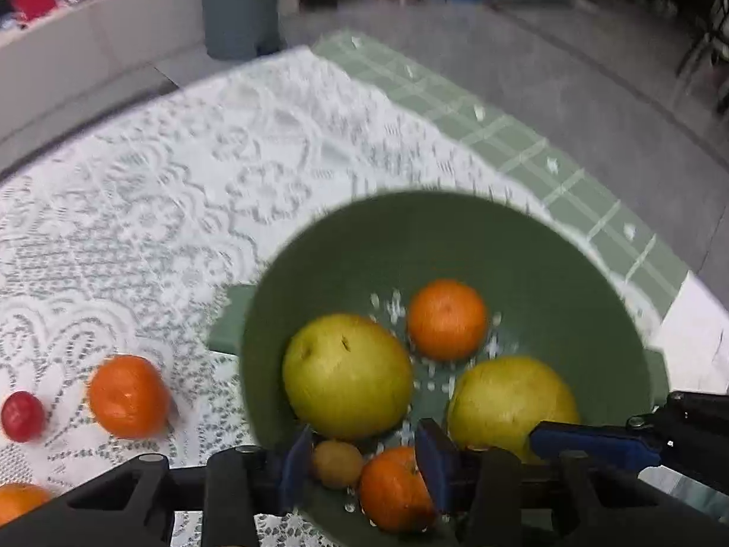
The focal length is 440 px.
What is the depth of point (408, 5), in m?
1.60
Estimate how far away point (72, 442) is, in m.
0.22
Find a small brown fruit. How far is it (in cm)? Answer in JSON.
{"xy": [337, 464], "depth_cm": 20.5}
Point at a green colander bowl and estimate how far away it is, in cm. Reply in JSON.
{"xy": [478, 224], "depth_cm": 24.6}
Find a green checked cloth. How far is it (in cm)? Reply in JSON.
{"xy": [478, 124], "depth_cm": 41.4}
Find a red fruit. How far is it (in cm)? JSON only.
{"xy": [22, 415], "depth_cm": 20.2}
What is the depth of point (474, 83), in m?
1.26
